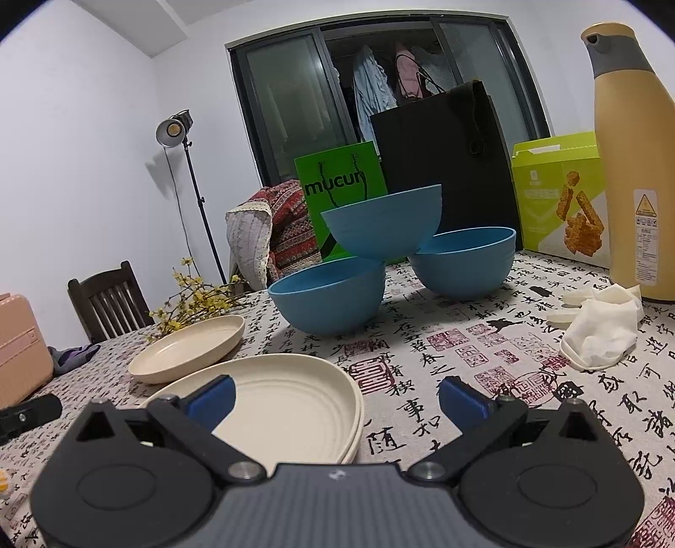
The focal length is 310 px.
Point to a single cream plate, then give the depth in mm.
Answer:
(187, 347), 475 mm

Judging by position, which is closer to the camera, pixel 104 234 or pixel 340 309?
pixel 340 309

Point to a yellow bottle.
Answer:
[633, 160]

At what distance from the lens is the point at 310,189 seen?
61.9 centimetres

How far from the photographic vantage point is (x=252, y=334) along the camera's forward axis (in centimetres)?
47.2

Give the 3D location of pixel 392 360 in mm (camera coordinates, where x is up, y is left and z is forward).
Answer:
(-53, -50, 291)

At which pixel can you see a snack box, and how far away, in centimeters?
[559, 194], 37.4 centimeters

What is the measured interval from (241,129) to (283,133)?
301 millimetres

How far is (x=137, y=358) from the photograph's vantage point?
0.423 m

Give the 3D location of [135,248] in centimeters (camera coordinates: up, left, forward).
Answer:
(28.1, 103.0, 133.0)

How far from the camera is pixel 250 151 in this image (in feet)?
6.055

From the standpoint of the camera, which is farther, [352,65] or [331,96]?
[352,65]

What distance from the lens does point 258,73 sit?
1.781 meters

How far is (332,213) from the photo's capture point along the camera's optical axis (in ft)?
1.082

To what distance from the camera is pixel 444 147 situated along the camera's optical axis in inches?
20.63

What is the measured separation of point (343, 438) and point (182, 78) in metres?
2.534

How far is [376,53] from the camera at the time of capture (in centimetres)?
220.3

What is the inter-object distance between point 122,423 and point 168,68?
105.02 inches

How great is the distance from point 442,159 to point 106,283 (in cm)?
126.5
